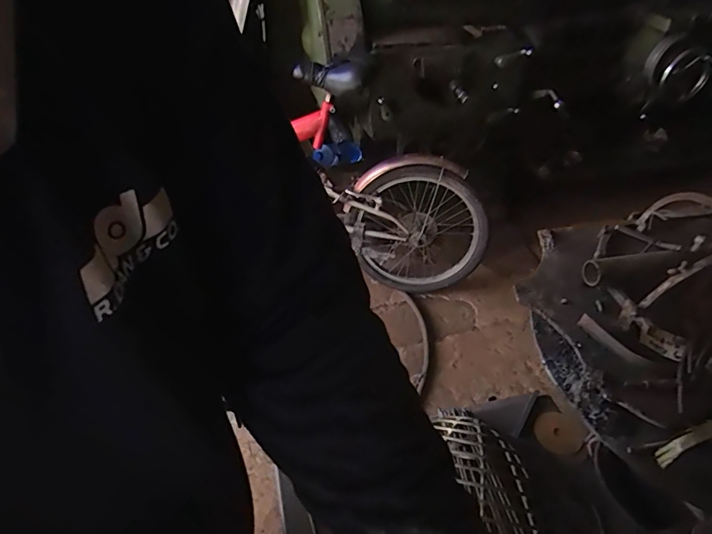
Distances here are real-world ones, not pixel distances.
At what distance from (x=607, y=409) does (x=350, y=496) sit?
0.345m

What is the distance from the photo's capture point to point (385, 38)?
58.01 inches

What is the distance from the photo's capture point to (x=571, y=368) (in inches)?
20.75

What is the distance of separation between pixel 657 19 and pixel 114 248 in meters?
1.916

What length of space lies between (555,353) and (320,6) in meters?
1.255

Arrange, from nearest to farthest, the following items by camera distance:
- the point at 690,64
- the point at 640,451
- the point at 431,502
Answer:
the point at 431,502 < the point at 640,451 < the point at 690,64

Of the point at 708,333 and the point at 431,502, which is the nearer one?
the point at 431,502

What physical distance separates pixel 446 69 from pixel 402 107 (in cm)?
18.0

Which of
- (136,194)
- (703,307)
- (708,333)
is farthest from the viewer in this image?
(703,307)

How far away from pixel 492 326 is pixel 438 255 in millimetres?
314

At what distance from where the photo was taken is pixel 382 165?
4.907ft

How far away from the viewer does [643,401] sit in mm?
477

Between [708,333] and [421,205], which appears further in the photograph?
[421,205]

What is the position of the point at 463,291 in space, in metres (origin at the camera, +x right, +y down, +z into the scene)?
(0.404, 0.093, 1.763)

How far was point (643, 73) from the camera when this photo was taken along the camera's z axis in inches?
63.36

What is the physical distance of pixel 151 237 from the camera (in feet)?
0.646

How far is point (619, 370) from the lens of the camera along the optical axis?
0.506 m

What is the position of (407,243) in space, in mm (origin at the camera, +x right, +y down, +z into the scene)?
(177, -80, 1598)

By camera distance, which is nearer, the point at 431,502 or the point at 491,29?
the point at 431,502

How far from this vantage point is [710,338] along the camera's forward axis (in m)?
0.507

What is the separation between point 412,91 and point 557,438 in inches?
44.33

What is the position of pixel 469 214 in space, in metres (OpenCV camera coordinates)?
(0.372, -0.173, 1.544)

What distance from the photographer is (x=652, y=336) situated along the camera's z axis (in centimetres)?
52.8
